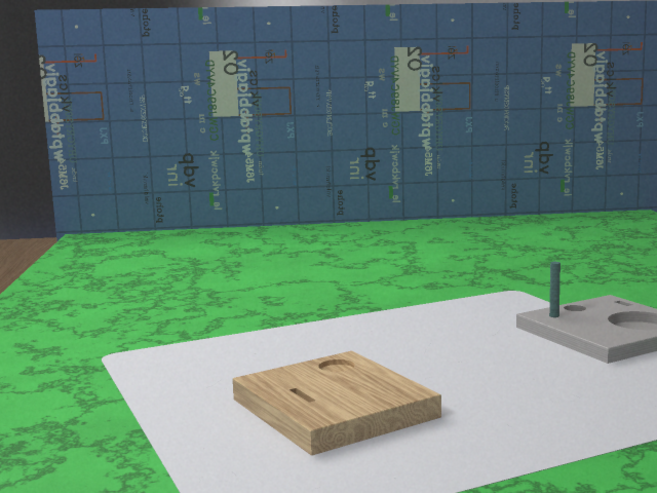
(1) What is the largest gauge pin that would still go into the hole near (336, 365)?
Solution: 0.027m
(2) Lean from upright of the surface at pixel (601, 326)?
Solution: 90°
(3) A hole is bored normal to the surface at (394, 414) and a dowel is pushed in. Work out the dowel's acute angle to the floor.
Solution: 1°
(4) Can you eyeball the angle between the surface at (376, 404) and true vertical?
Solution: 90°
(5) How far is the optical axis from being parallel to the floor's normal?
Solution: 78°
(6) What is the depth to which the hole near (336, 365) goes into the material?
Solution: 0.004m
